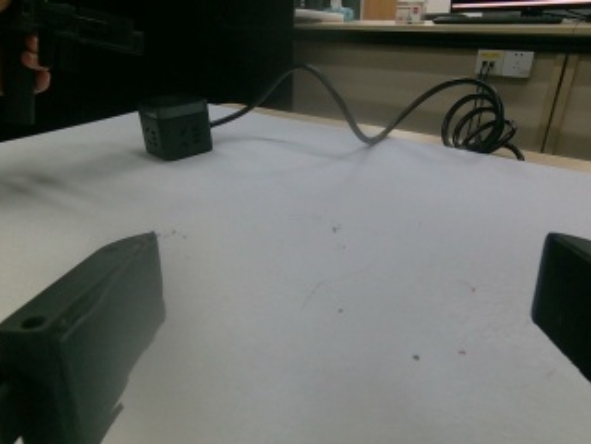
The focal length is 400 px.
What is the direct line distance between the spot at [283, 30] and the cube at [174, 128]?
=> roughly 92.8cm
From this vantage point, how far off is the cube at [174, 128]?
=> 41.8cm, roughly.
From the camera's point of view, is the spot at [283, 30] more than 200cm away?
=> No.
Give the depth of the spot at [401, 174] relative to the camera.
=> Maybe 37.2cm.
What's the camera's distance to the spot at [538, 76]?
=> 126.3cm, roughly.
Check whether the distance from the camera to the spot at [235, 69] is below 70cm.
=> No.
